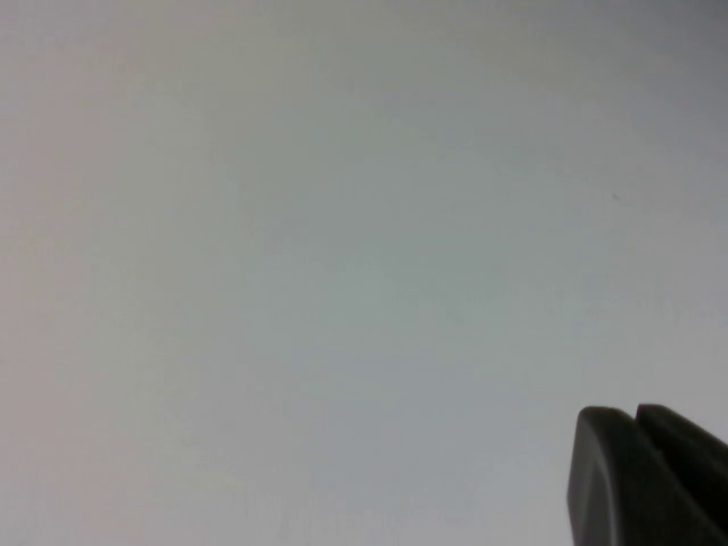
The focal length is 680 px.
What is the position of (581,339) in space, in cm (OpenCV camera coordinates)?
(15.5, 4.0, 48.4)

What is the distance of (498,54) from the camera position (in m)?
0.506

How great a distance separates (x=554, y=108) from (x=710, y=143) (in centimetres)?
12.3

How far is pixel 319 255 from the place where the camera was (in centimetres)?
46.6

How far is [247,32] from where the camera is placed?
482 millimetres

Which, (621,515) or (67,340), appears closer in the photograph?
(621,515)

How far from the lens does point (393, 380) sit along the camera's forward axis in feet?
1.515

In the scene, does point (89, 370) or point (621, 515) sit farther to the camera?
point (89, 370)

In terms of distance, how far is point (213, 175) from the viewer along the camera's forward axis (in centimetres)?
46.4

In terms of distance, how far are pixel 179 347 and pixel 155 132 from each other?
145 millimetres

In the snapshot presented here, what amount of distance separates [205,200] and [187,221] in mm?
18

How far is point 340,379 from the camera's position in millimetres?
457

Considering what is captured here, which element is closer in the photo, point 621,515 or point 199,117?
point 621,515

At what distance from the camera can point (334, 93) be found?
484 millimetres

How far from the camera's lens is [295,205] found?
46.9 cm

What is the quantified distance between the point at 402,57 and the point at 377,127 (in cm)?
5.7

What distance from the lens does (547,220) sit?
1.618ft

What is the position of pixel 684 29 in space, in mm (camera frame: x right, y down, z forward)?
(248, -194, 530)

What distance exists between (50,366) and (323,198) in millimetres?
205

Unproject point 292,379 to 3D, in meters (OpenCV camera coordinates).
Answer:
(-0.045, 0.064, 0.453)

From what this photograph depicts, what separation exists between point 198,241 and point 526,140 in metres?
0.244
